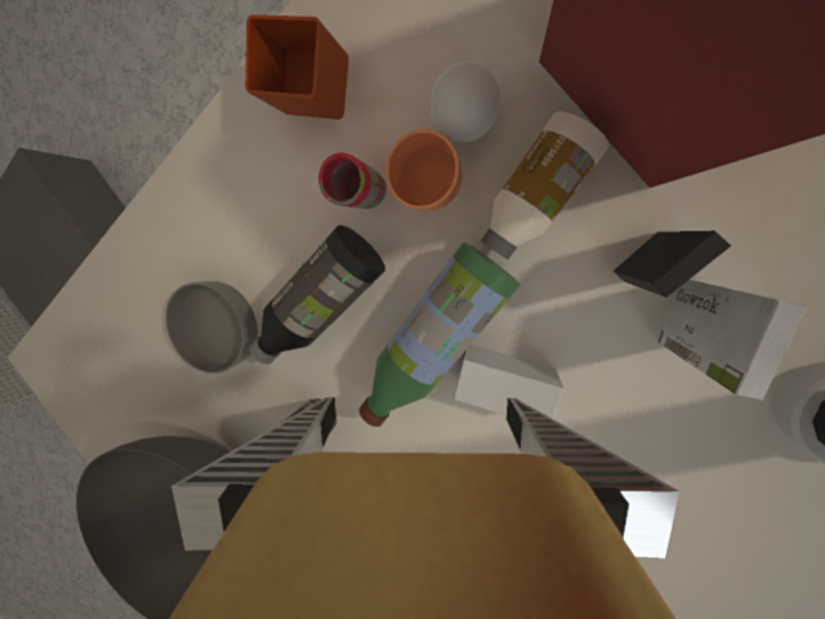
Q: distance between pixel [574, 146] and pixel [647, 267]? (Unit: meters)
0.104
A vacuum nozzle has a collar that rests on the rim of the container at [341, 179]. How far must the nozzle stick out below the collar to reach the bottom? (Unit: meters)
0.054
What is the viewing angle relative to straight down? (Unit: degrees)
19
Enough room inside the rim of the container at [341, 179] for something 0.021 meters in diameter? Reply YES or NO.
YES
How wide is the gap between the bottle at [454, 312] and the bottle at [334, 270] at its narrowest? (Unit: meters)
0.044
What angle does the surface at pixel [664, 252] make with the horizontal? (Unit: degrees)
90
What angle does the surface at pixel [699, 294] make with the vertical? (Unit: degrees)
0
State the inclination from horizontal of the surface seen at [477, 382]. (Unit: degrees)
0
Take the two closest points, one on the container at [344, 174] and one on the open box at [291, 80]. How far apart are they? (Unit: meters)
0.050
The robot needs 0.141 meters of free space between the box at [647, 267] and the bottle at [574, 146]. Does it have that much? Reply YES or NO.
NO
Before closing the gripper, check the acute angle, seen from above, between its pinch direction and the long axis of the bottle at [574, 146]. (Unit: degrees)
56
